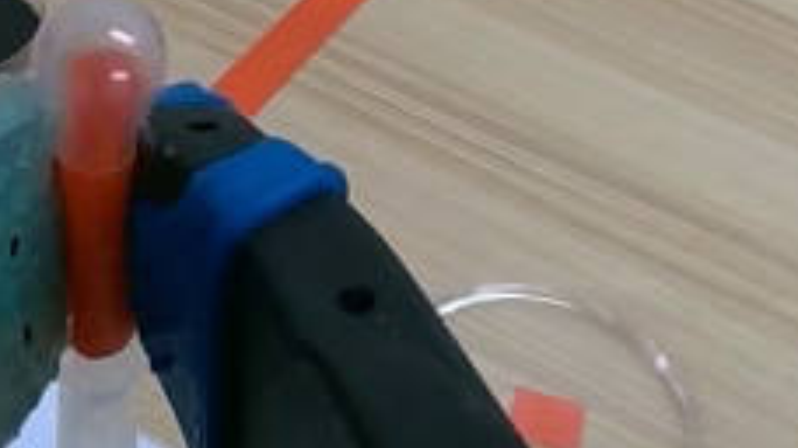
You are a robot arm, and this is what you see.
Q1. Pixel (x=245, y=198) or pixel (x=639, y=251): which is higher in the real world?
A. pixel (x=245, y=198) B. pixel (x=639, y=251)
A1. A

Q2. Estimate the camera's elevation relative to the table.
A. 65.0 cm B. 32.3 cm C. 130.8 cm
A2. B

